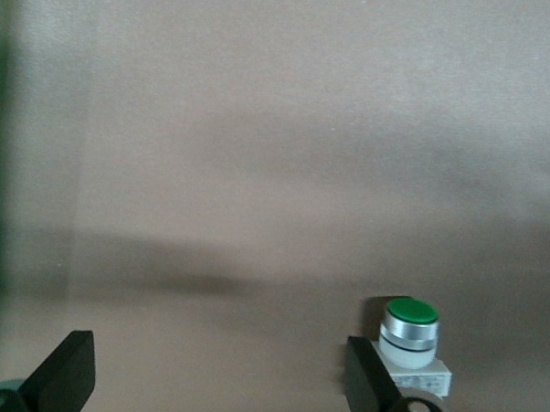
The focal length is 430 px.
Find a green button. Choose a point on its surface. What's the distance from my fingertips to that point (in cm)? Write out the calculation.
Where the fingertips would meet: at (220, 361), depth ≈ 16.4 cm
Green button: at (412, 310), depth ≈ 21.9 cm
Ahead = object depth - fingertip depth = 21.9 - 16.4 = 5.5 cm
Right of the fingertips ≈ 9.5 cm
Down from the fingertips ≈ -0.5 cm
Total distance = √(ahead² + right² + down²) = √(5.5² + 9.5² + (-0.5)²) = 11.0 cm
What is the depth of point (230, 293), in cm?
22.4
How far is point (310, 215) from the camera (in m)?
0.22
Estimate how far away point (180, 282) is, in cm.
22.0
